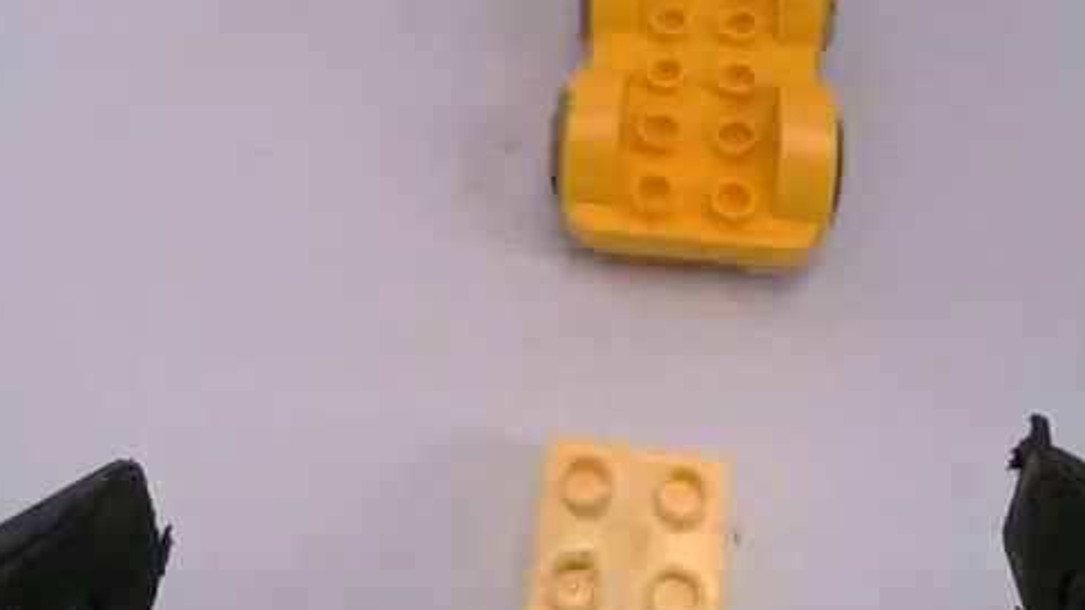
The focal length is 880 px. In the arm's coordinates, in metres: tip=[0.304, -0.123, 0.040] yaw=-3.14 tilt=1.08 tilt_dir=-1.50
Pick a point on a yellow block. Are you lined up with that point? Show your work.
Yellow block: pixel (630, 544)
Going straight down, the gripper lands at: (625, 596)
Error right in the picture ≈ 0.001 m
Error up in the picture ≈ 0.008 m
Picture right, in the arm's axes = (cos(yaw), sin(yaw)) = (cos(-3.14), sin(-3.14)) = (-1.000, -0.002)
Picture up, in the arm's axes = (-sin(yaw), cos(yaw)) = (0.002, -1.000)
Move = error right × picture right + error up × picture up = 0.001 × (-1.000, -0.002) + 0.008 × (0.002, -1.000) = (-0.001, -0.008) m
New position = tip + move = (0.304, -0.123) + (-0.001, -0.008) = (0.303, -0.131) m
Distance to move = √((-0.001)² + (-0.008)²) = 0.008 m
Lined up (within 0.02 m)? 0.008 < 0.02, so yes
